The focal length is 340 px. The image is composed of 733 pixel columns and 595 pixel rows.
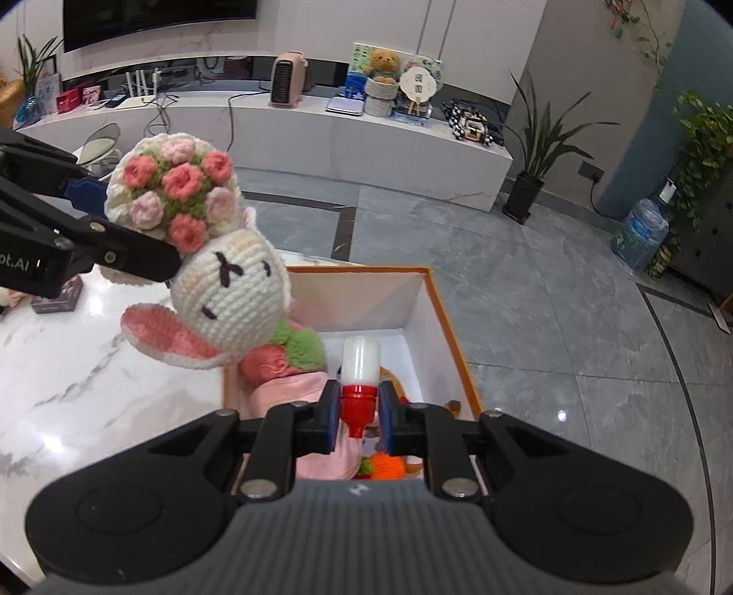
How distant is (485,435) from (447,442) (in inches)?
0.51

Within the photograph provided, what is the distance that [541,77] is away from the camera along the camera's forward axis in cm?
116.5

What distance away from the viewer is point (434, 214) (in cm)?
140.8

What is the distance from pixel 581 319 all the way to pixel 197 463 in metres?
1.427

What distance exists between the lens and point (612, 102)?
45.27 inches

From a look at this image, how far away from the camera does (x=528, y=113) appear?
4.044 feet

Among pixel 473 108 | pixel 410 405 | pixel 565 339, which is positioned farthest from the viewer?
pixel 473 108

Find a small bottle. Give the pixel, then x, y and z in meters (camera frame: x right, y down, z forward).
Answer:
(362,361), at (0.001, 0.023, 0.149)

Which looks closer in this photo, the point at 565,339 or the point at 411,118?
the point at 565,339

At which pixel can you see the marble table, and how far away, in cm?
(87, 361), 33.9 cm

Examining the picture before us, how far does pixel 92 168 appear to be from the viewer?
3.592ft

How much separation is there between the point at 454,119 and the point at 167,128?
4.336 ft

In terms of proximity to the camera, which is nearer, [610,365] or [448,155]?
[610,365]

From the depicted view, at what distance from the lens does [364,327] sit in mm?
438

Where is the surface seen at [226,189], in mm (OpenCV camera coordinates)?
(-61, -54, 141)

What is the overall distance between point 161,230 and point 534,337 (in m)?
1.155

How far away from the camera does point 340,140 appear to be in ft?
4.289

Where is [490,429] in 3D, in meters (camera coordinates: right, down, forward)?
(0.034, 0.032, 0.082)

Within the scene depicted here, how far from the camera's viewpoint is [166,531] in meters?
0.040

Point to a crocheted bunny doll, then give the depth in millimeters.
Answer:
(229,293), 142 millimeters
